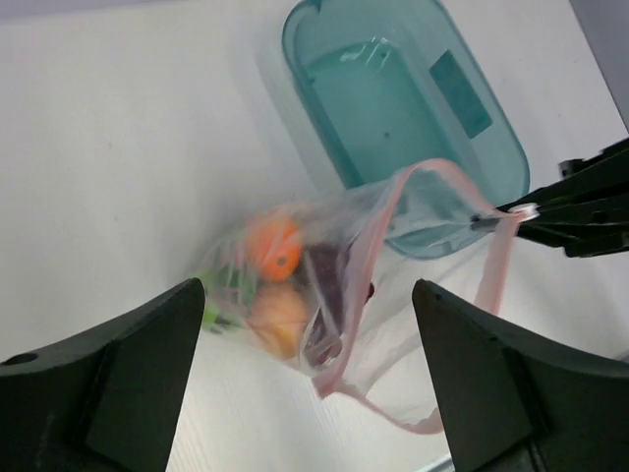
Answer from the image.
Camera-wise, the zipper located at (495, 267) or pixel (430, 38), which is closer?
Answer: The zipper located at (495, 267), I think.
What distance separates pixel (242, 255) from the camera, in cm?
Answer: It's roughly 36.3 centimeters from the lens.
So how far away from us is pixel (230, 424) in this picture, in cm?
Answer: Looks like 44.9 centimeters.
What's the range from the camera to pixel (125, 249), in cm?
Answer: It's roughly 45.8 centimeters from the lens.
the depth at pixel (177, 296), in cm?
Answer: It's 12.2 centimeters away.
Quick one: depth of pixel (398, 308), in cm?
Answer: I'd estimate 52.3 centimeters.
